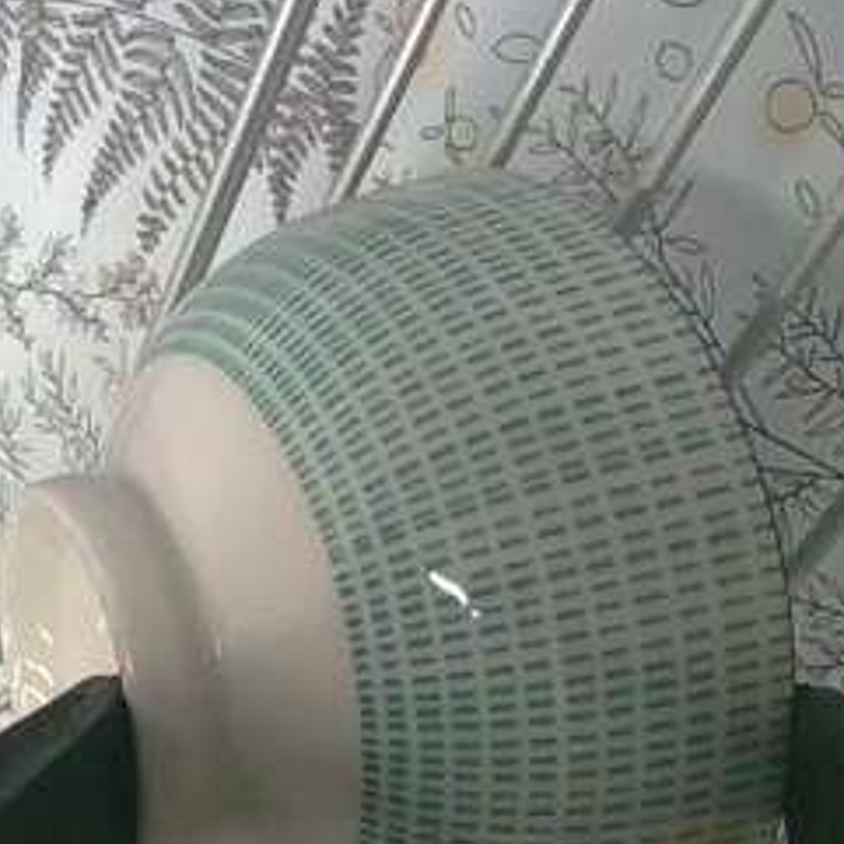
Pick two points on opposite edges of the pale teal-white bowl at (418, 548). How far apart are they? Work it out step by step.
Physical size: about 7.5 cm
Opposite edges: (142, 834), (738, 421)
Apparent size = sqrt((738 - 142)^2 + (834 - 421)^2) = 725 px
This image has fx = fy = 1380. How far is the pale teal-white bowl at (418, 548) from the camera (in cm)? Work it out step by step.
Depth = focal length * physical size / apparent size = 1380 * 7.5 / 725 = 14.3 cm
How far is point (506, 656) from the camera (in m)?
0.131
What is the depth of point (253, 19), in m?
0.279
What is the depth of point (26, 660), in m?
0.171
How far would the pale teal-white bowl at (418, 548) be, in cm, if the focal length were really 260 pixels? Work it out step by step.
Depth = focal length * physical size / apparent size = 260 * 7.5 / 725 = 2.7 cm
